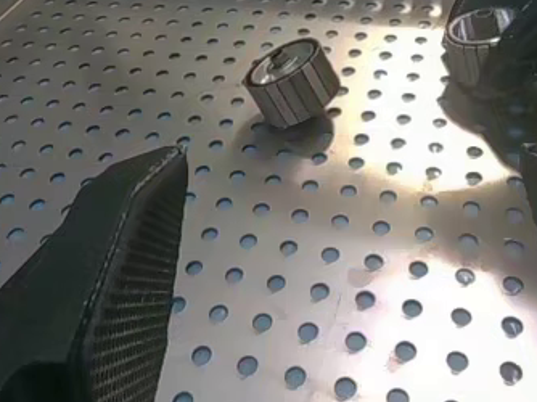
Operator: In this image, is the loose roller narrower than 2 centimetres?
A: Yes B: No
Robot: B
